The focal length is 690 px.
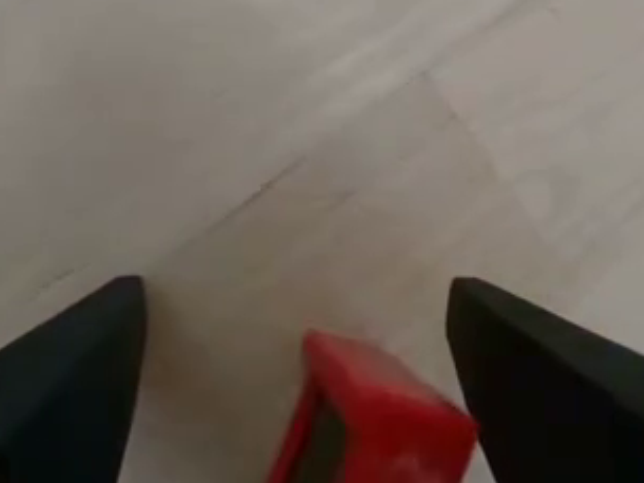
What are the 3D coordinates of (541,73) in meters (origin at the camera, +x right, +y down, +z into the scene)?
(0.035, -0.028, 0.114)

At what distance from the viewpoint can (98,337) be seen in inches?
3.19

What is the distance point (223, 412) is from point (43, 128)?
0.052 metres

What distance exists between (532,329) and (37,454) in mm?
59

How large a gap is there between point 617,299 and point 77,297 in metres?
0.088

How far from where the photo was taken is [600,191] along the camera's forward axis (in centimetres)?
11.9

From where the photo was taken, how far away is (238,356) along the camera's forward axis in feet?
0.352

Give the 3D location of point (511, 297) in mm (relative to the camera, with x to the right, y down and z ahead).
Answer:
(26, 8, 100)

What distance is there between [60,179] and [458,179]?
62mm

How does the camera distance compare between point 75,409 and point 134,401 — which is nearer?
point 75,409

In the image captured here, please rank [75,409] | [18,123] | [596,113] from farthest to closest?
[596,113] → [18,123] → [75,409]

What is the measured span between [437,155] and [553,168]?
0.020 m

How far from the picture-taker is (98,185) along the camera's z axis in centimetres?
9.9

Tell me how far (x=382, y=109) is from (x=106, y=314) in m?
0.053

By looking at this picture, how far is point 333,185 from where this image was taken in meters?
0.108

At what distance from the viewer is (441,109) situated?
0.364 ft

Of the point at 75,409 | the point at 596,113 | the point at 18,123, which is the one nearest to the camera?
the point at 75,409

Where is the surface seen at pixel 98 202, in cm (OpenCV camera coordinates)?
(-3.4, -0.6, 10.0)

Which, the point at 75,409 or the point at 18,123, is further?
the point at 18,123

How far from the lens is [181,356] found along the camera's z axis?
0.345 feet

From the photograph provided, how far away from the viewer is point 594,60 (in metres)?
0.116

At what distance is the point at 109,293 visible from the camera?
0.096 meters
